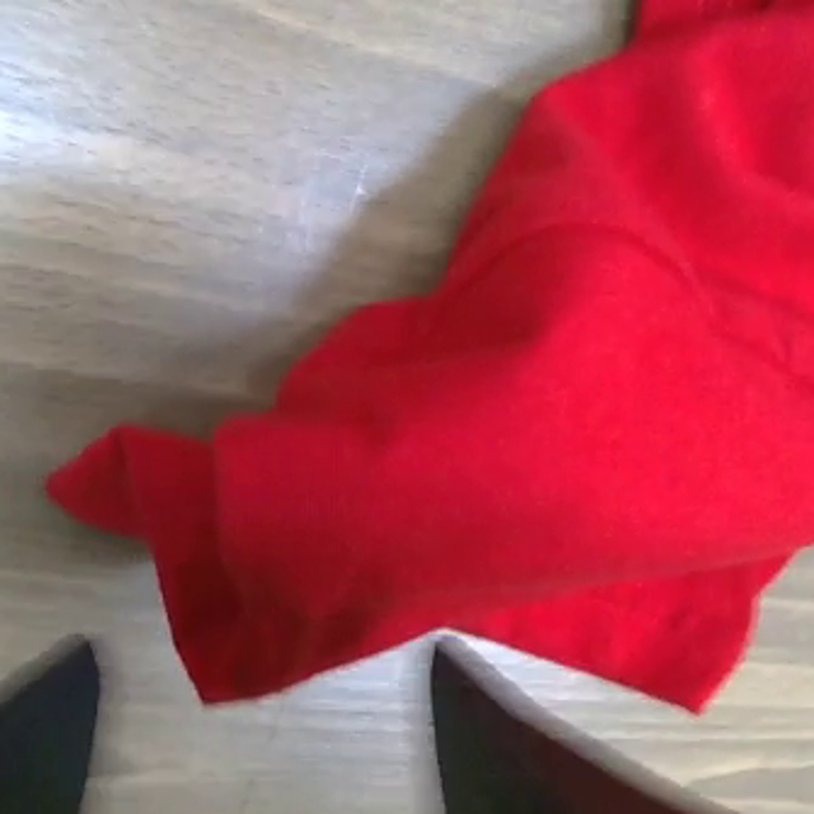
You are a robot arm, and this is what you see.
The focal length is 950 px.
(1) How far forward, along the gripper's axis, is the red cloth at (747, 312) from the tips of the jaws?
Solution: 6.2 centimetres more.
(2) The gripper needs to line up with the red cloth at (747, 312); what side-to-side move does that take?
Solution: Estimate: 8.9 centimetres right.
